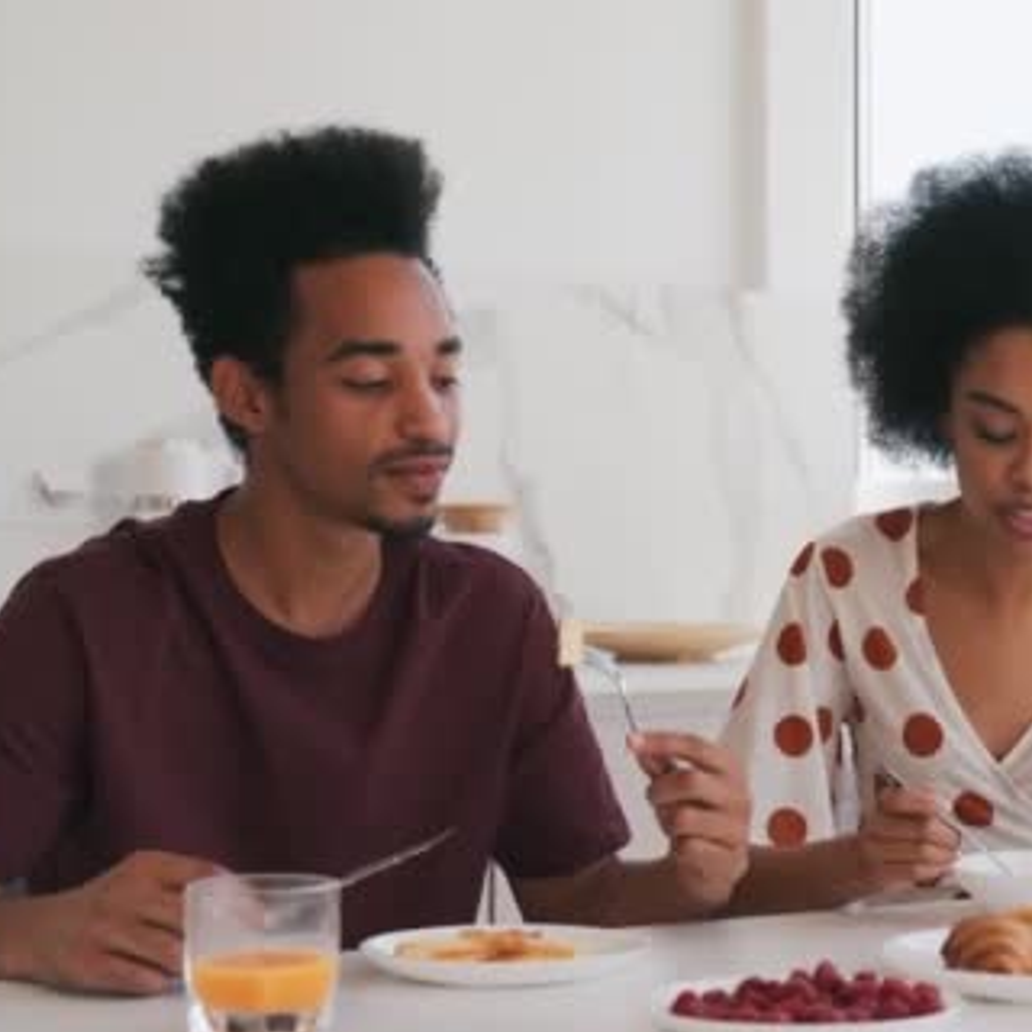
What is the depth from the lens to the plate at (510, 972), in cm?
161.9
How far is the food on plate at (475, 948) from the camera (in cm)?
169.0
